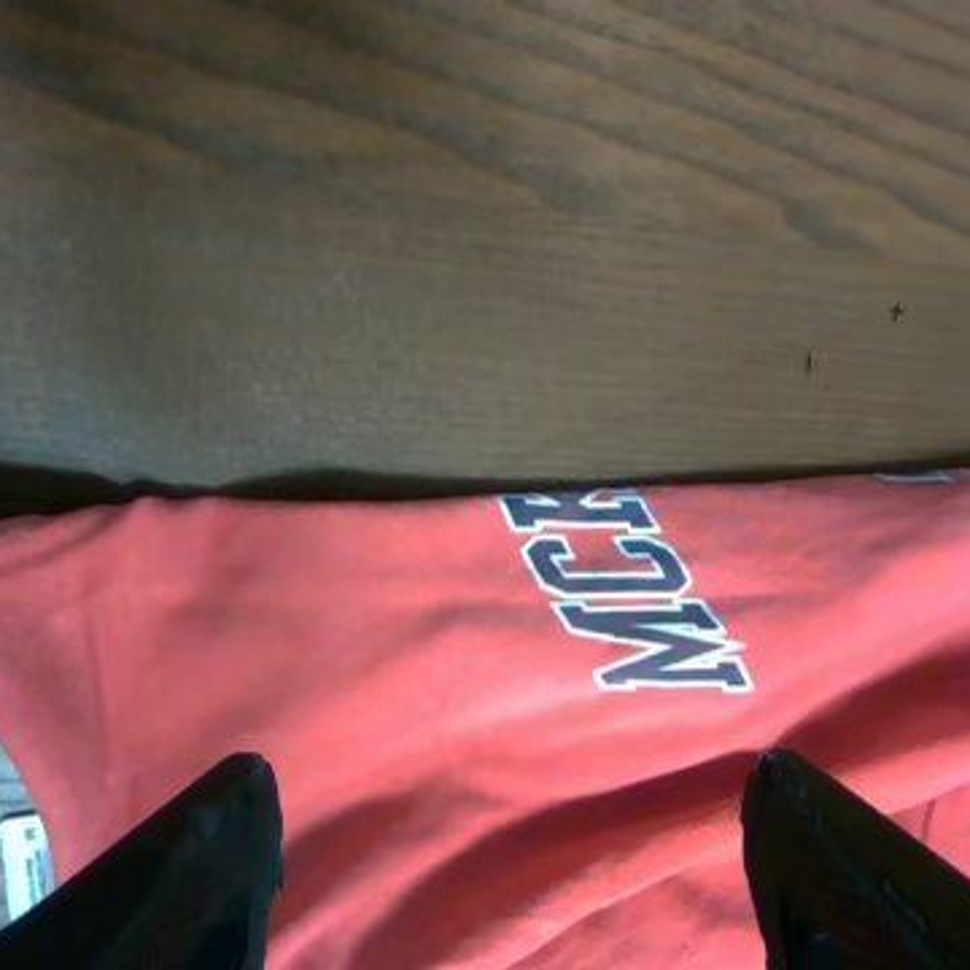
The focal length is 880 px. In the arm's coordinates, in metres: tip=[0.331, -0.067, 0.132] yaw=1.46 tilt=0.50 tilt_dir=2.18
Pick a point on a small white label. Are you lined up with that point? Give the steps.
Small white label: at (22, 863)
Going straight down, the gripper lands at: (305, 558)
Error right in the image ~ -0.066 m
Error up in the image ~ -0.073 m
Image right, in the arm's axes = (cos(yaw), sin(yaw)) = (cos(1.46), sin(1.46)) = (0.111, 0.994)
Image up, in the arm's axes = (-sin(yaw), cos(yaw)) = (-0.994, 0.111)
Move = error right * image right + error up * image up = -0.066 * (0.111, 0.994) + (-0.073) * (-0.994, 0.111) = (0.065, -0.074) m
Goal = tip + move = (0.331, -0.067) + (0.065, -0.074) = (0.396, -0.141) m
Length of the move = sqrt(0.065**2 + (-0.074)**2) = 0.098 m
Lined up (within 0.02 m)? 0.098 >= 0.02, so no
